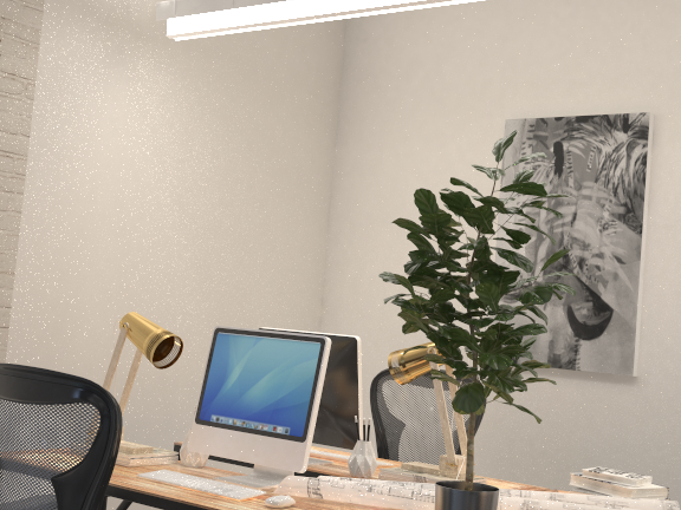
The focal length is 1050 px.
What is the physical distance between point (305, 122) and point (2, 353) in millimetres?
2140

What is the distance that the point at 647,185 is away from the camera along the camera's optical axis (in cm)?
467

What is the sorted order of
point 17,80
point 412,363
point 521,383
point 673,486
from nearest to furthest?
point 521,383
point 412,363
point 17,80
point 673,486

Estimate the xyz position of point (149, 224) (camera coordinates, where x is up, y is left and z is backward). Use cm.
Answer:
(14, 86, -474)

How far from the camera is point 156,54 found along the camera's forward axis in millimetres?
4741

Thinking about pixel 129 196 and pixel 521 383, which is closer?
pixel 521 383

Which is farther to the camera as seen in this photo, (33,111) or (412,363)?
(33,111)

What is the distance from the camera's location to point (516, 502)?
296 centimetres

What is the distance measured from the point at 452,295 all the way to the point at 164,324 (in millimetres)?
2516

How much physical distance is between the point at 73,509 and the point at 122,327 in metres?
1.08

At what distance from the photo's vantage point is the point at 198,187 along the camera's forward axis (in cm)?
498

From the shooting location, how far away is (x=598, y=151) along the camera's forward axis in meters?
4.81

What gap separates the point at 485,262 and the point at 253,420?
1057mm

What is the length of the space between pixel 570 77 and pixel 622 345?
4.28 feet

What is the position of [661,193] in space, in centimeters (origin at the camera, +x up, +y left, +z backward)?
(28, -143, -466)

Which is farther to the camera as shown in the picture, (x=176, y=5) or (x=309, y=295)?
(x=309, y=295)

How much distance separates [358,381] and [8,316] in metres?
1.45

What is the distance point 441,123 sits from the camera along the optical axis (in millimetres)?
5397

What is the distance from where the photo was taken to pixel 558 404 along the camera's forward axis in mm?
4852

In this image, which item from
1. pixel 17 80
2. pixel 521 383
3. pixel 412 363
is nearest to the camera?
pixel 521 383

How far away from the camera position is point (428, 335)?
100 inches

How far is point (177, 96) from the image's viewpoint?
4.86 meters

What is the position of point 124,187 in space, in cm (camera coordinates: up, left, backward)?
(30, 95, -462)
